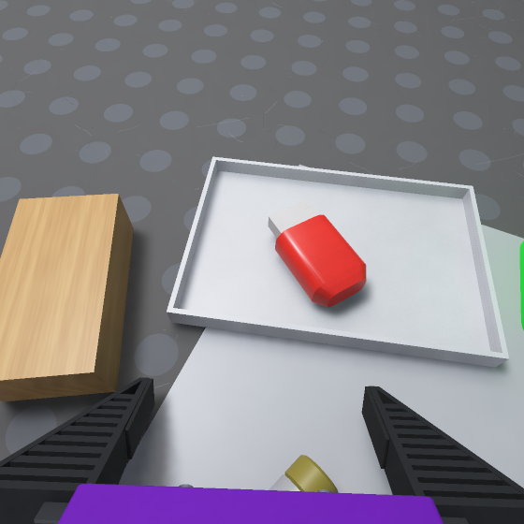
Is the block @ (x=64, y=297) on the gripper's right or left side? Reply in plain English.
For alignment with the block @ (x=64, y=297), the direction of travel is left.

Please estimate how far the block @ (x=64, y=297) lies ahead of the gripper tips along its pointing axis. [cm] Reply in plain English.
The along-axis distance from the fingertips to the block @ (x=64, y=297) works out to 1.2 cm.

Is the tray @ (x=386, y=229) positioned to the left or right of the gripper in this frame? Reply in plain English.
For alignment with the tray @ (x=386, y=229), the direction of travel is right.

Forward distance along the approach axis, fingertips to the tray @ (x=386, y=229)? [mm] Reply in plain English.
Looking down the gripper's axis, the fingertips are behind the tray @ (x=386, y=229) by 72 mm.

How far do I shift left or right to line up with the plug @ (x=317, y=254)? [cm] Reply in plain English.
The sideways correction needed to align the end effector with the plug @ (x=317, y=254) is 2.6 cm to the right.

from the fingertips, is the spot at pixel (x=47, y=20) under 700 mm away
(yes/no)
Yes

